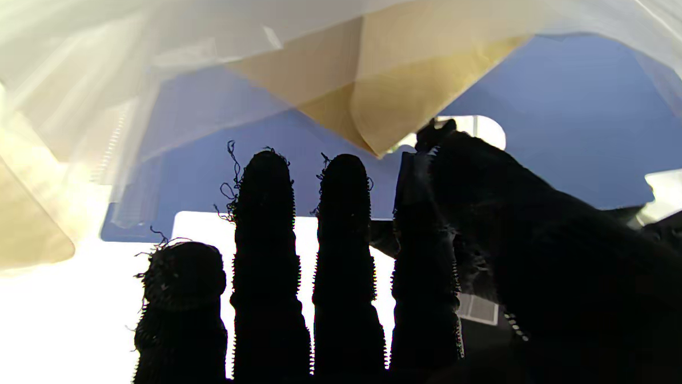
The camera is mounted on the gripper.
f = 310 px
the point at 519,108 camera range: 22.3 cm
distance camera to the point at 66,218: 31.1 cm
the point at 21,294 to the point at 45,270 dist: 2.6 cm
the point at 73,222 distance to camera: 31.5 cm
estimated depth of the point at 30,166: 29.0 cm
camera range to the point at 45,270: 29.8 cm
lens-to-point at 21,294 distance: 28.5 cm
